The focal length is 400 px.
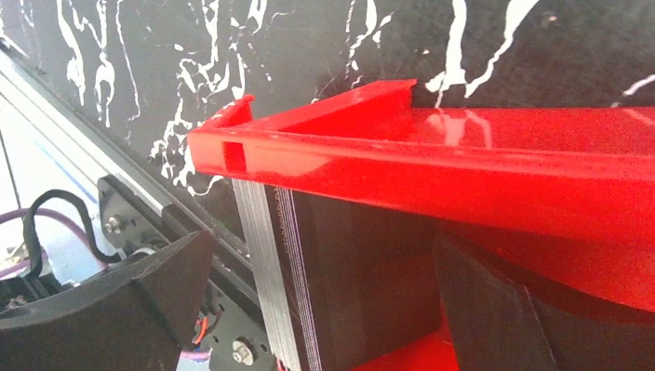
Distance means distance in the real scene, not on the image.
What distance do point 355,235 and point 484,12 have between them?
7.8cm

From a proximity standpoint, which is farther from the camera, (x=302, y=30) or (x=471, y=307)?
(x=302, y=30)

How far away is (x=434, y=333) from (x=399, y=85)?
0.329 feet

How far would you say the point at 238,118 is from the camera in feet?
0.42

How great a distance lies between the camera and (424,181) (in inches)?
3.12

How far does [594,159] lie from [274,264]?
92 millimetres

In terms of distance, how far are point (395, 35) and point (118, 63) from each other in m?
0.19

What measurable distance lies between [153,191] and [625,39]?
0.27 m

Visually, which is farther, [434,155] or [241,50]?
[241,50]

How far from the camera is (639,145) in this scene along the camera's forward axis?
0.09 m

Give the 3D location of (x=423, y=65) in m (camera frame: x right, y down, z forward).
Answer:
(0.032, -0.040, 0.135)

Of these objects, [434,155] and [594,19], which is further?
[594,19]

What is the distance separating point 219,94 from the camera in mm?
202

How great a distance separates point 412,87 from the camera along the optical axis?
0.455ft

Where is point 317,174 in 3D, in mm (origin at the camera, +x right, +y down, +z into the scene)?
(-2, -3, 93)

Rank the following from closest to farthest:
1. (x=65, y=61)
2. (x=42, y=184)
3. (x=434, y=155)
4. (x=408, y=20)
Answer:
1. (x=434, y=155)
2. (x=408, y=20)
3. (x=65, y=61)
4. (x=42, y=184)

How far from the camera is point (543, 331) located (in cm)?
7.5

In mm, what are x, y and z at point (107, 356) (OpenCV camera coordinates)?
(-43, 33, 77)

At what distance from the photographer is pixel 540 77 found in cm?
11.6

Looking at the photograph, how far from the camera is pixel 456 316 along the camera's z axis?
12.4 cm

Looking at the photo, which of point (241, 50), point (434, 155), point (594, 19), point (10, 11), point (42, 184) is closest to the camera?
point (434, 155)

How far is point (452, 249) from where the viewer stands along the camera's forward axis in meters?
0.12

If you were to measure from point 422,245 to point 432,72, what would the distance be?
0.201 feet
